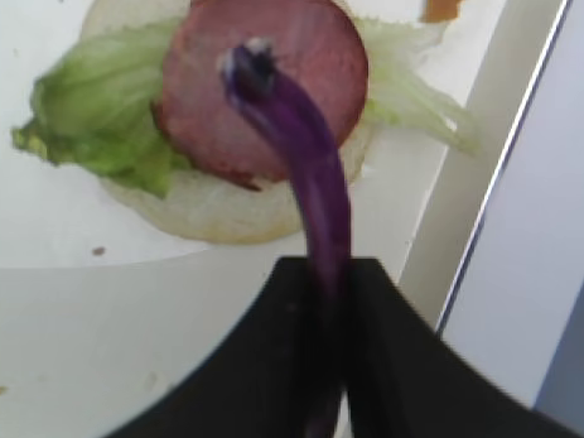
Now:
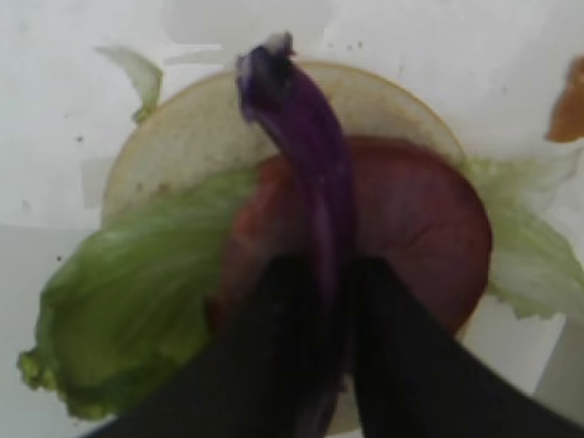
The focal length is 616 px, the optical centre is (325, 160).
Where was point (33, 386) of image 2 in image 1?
[20, 150]
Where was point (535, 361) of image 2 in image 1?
[416, 200]
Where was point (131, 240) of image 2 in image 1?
[101, 49]
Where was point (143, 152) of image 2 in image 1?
[111, 0]
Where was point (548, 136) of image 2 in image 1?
[420, 18]
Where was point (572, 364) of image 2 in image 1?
[441, 197]
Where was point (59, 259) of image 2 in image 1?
hidden
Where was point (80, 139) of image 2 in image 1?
[61, 0]
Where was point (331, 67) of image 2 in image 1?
out of view
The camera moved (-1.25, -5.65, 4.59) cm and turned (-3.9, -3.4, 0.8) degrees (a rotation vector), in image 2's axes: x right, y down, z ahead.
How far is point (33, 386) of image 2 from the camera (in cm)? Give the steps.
Match in image 1: (20, 150)
Lens distortion: small
With the camera's turn undone = (20, 150) rotated by (3.9, 3.4, -0.8) degrees = (63, 113)
Shift in y = 113 − 386 = -273 px
Pixels from centre = 113 − 160 = -47 px
Depth = (focal length × move down − pixels from centre × move ahead) ÷ shift = (616 × (-5.65) − (-47) × 4.59) ÷ (-273) = (-3480.4 − (-215.73)) ÷ (-273) = -3264.67 ÷ (-273) = 12.0 cm
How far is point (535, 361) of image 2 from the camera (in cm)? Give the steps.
Match in image 1: (416, 200)
Lens distortion: small
With the camera's turn undone = (416, 200) rotated by (3.9, 3.4, -0.8) degrees = (454, 157)
Shift in y = 157 − 361 = -204 px
Pixels from centre = 157 − 160 = -3 px
Depth = (focal length × move down − pixels from centre × move ahead) ÷ shift = (616 × (-5.65) − (-3) × 4.59) ÷ (-204) = (-3480.4 − (-13.77)) ÷ (-204) = -3466.63 ÷ (-204) = 17.0 cm
